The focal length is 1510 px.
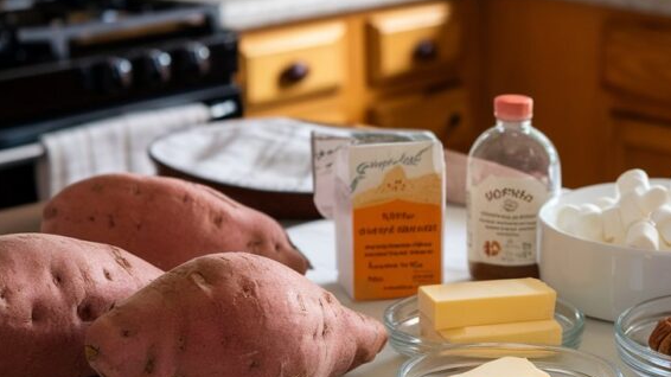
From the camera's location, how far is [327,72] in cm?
296

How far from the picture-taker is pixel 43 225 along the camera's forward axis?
1365 millimetres

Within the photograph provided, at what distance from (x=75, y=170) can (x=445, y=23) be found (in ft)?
3.25

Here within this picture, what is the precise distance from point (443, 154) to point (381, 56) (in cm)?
156

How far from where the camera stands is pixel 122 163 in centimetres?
256

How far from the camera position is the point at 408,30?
3.08m

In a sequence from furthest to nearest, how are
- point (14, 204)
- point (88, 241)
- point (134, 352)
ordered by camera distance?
point (14, 204), point (88, 241), point (134, 352)

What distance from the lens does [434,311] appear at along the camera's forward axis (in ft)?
3.93

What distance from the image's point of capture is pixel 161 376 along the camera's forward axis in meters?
1.06

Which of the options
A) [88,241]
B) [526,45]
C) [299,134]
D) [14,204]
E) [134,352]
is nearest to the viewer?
[134,352]

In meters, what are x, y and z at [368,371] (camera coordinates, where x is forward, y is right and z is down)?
(1.20, 0.03, 0.15)

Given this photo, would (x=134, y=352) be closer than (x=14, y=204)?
Yes

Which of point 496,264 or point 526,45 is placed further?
point 526,45

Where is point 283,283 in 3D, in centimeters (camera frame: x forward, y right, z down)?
(110, -4, 7)

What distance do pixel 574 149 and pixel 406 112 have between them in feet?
1.19

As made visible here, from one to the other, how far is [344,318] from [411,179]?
0.23m

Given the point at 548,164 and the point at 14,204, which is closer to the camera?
the point at 548,164

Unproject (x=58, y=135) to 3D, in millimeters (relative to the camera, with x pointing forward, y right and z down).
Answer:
(2473, -447, -86)

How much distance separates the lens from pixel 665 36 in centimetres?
285

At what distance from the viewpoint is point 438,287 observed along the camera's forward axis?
1240 mm

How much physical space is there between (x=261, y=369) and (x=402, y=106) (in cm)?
210

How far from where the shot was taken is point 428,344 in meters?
1.21

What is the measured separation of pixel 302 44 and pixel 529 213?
1.58 metres
